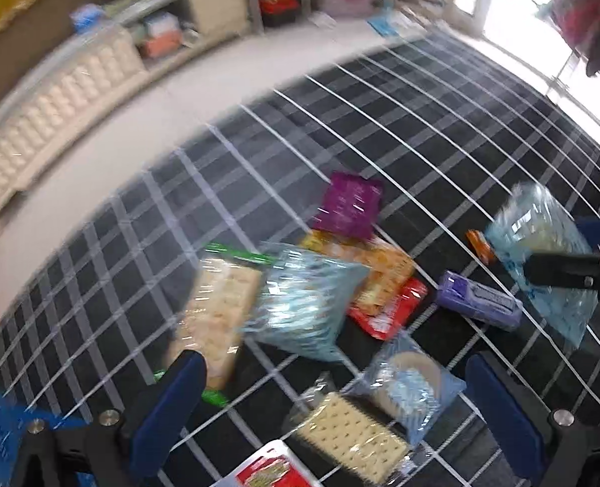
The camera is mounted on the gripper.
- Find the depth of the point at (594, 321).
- I'd estimate 20.7 centimeters.
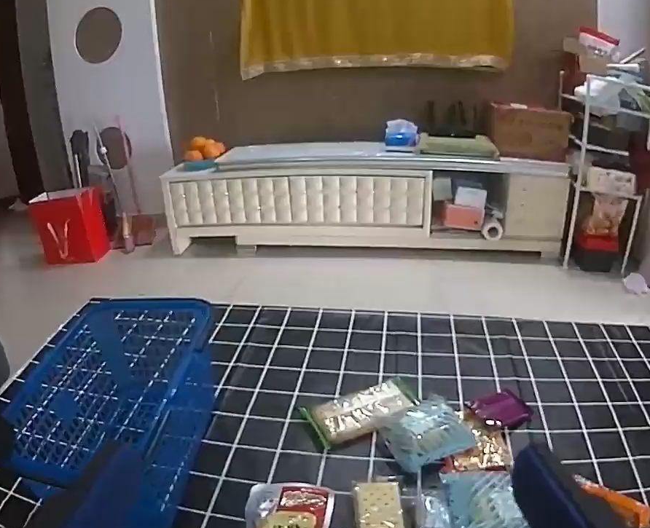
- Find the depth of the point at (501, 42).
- I'd estimate 165.5 centimeters.
